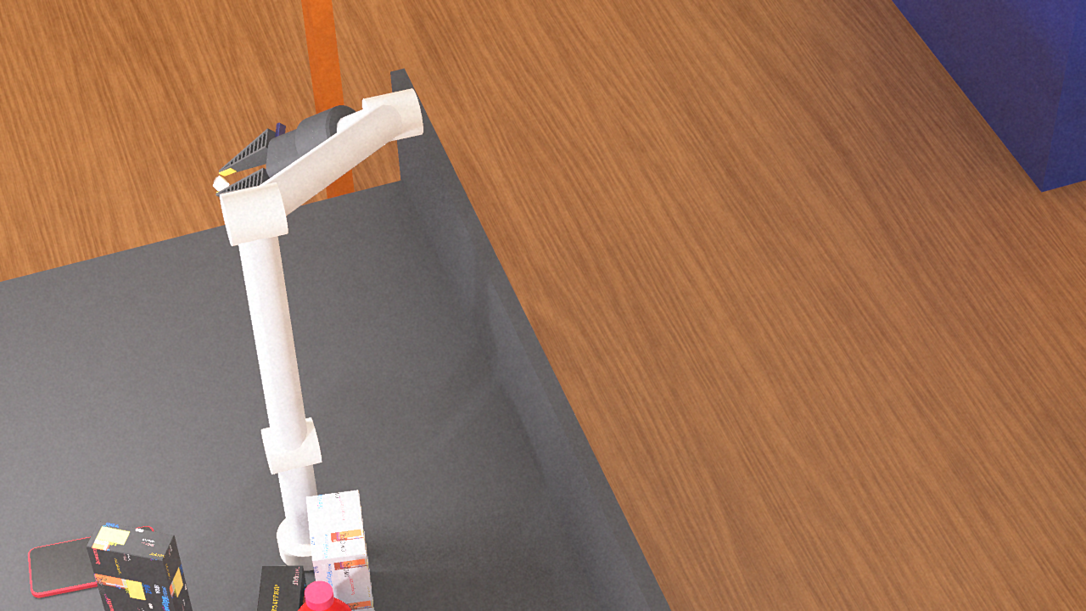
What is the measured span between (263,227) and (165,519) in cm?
59.6

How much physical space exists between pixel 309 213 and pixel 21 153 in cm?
121.5

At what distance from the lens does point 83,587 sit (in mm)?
2450

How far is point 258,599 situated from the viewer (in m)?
2.387

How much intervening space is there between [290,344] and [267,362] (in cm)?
3.3

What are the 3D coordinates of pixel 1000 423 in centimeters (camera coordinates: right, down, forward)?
(73.7, 18.9, 339.1)

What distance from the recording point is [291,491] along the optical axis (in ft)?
7.806

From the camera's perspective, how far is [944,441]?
11.045 ft

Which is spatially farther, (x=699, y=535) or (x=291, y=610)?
(x=699, y=535)

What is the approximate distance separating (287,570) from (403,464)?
0.230 meters

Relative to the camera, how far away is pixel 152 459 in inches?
101.96

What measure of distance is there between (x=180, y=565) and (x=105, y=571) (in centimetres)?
8.0

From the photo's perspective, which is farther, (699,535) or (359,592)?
(699,535)

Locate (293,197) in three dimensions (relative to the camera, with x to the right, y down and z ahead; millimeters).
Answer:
(-250, -109, 2113)

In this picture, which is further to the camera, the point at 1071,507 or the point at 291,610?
the point at 1071,507

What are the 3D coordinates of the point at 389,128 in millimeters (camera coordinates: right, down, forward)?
(-168, -194, 2303)

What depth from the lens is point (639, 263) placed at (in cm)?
366.7

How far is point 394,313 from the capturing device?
275.5 centimetres

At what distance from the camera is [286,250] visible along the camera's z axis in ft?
9.328

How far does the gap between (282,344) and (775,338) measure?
1.490 metres

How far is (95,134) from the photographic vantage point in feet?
12.934
